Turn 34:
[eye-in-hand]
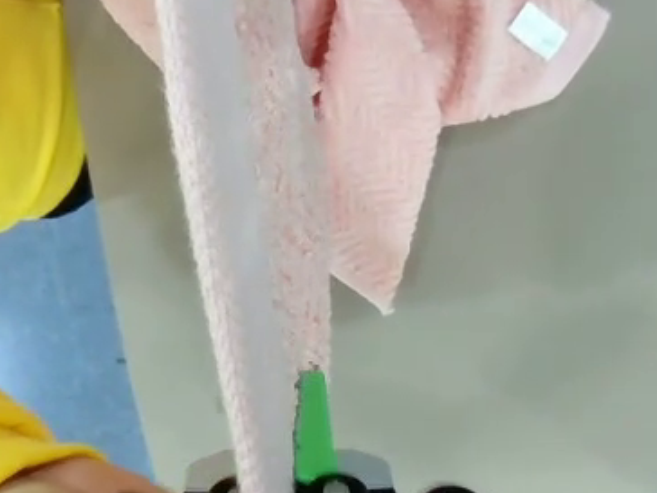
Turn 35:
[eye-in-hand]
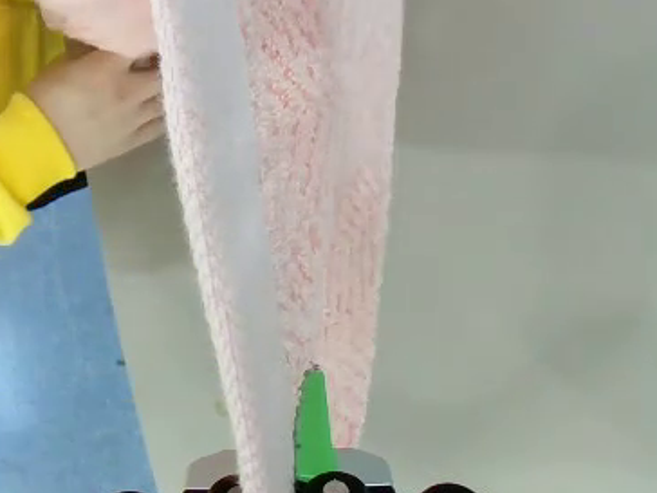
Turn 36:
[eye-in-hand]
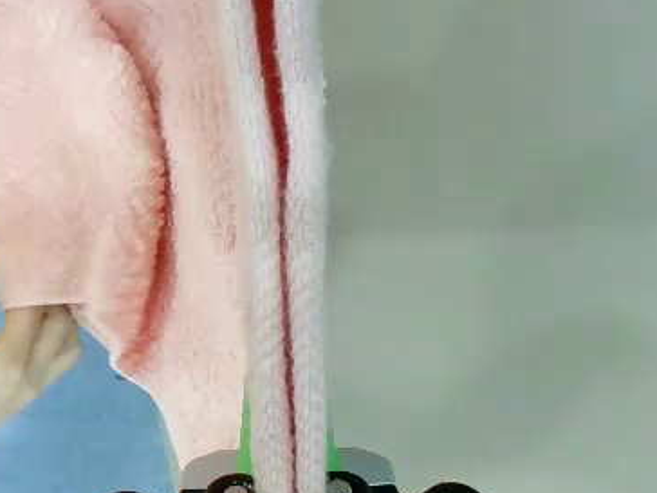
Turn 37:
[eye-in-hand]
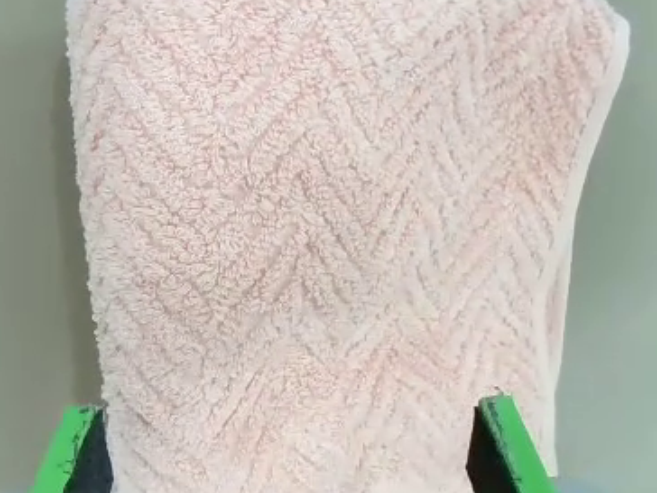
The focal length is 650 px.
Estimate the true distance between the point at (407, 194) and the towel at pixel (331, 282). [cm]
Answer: 3.5 centimeters
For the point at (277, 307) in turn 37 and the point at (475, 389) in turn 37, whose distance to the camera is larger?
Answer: the point at (475, 389) in turn 37
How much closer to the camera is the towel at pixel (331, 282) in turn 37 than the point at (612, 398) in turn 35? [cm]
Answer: 30.7 centimeters
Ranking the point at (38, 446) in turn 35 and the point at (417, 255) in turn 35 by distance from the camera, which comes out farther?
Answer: the point at (38, 446) in turn 35
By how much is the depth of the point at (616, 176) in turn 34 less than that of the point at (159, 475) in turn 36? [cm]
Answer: 129.6 centimeters
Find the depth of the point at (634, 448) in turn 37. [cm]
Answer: 41.4 centimeters
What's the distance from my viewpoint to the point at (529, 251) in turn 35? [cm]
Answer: 48.6 centimeters
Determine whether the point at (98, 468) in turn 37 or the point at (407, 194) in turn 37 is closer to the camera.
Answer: the point at (98, 468) in turn 37
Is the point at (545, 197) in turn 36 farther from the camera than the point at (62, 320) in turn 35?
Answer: no
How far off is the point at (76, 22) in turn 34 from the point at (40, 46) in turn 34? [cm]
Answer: 4.0 centimeters
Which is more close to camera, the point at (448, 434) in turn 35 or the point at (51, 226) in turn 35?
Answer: the point at (448, 434) in turn 35
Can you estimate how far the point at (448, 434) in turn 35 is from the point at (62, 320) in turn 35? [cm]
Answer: 145.7 centimeters
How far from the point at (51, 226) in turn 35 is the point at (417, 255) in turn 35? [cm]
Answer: 140.8 centimeters
